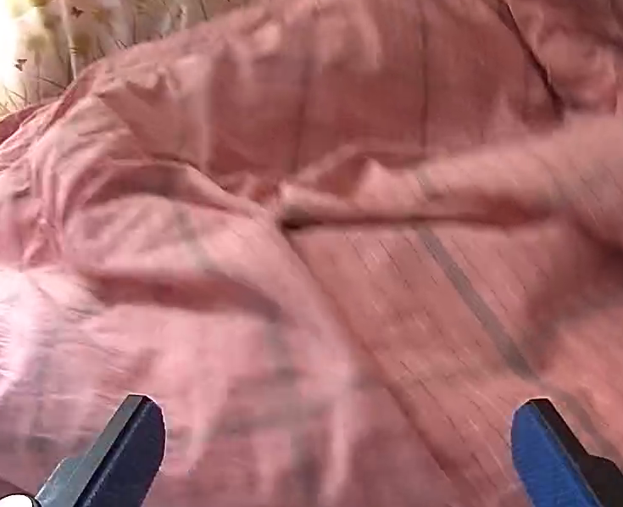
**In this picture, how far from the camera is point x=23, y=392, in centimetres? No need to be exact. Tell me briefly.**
Close to 21 cm.

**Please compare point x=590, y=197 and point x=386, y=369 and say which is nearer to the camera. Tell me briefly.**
It's point x=386, y=369.

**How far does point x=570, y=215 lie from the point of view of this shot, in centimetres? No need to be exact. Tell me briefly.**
About 24 cm.

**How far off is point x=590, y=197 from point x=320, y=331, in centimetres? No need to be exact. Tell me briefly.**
roughly 15 cm

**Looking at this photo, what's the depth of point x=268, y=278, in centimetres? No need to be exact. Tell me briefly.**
It's about 23 cm away.

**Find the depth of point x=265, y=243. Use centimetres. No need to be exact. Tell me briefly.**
It's 24 cm away.

